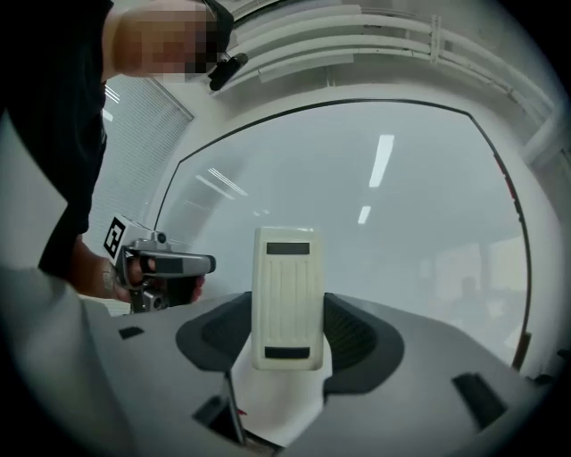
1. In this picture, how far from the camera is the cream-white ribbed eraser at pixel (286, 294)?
The cream-white ribbed eraser at pixel (286, 294) has a depth from the camera of 3.4 inches.
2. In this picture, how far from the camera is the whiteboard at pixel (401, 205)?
The whiteboard at pixel (401, 205) has a depth from the camera of 6.7 inches.
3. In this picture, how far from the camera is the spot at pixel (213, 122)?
The spot at pixel (213, 122) has a depth from the camera of 42.4 inches.
